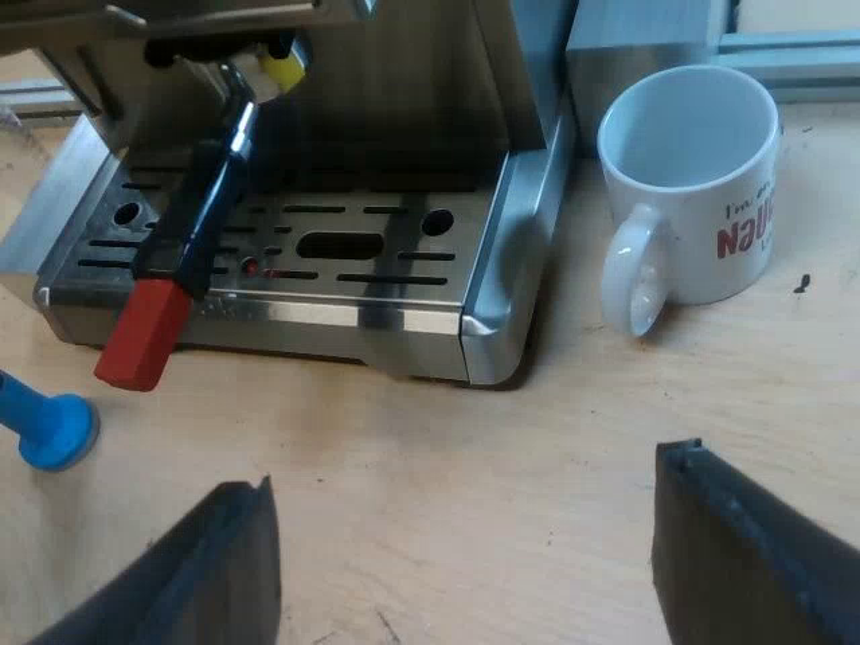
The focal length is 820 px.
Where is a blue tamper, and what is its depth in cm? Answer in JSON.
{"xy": [55, 426], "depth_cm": 50.4}
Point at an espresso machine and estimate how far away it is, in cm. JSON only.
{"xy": [309, 178], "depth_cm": 50.6}
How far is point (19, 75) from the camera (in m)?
0.792
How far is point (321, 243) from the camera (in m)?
0.481
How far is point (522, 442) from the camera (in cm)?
43.0
